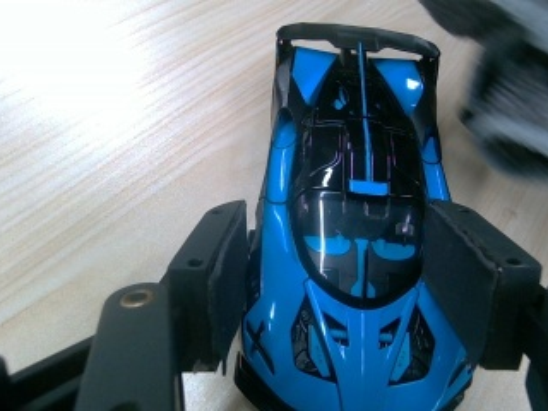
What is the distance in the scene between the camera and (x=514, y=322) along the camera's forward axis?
0.214ft

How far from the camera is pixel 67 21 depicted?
0.213m

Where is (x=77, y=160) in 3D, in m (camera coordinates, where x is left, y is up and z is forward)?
(0.080, 0.019, 0.158)

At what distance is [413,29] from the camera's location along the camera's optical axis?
0.708 feet

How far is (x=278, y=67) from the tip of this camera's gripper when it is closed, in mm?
68

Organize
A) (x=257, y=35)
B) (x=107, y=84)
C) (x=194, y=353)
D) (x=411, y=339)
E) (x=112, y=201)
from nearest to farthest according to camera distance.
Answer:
(x=194, y=353)
(x=411, y=339)
(x=112, y=201)
(x=107, y=84)
(x=257, y=35)

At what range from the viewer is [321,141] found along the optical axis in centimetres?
10.4

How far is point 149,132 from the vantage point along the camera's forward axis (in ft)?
0.548

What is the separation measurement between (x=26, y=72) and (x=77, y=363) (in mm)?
177

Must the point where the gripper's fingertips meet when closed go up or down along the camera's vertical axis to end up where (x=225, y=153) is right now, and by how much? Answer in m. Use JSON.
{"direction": "up", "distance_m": 0.030}

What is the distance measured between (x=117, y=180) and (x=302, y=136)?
8.3 cm

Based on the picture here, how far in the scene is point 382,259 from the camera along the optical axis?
0.099 meters

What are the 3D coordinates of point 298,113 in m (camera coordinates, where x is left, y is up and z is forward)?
(-0.008, 0.029, 0.119)

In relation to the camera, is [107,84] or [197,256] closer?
[197,256]

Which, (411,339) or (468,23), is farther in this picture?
(468,23)

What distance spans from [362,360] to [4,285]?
117mm

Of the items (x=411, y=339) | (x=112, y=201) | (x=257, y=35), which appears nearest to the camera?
(x=411, y=339)

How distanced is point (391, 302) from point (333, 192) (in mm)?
33

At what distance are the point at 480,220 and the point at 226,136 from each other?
114mm

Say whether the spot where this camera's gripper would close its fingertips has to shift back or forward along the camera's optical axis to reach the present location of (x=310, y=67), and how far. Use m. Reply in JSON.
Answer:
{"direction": "forward", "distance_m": 0.024}

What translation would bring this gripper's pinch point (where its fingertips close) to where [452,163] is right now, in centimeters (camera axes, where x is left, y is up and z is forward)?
(-6.1, 2.6, 4.6)

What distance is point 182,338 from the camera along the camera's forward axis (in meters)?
0.072

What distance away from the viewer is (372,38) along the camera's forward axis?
5.78 inches

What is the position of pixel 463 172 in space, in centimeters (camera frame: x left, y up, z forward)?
(-8.3, 1.5, 15.6)

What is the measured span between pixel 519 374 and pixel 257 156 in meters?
0.121

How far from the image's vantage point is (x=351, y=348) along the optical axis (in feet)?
0.318

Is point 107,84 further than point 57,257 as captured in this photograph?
Yes
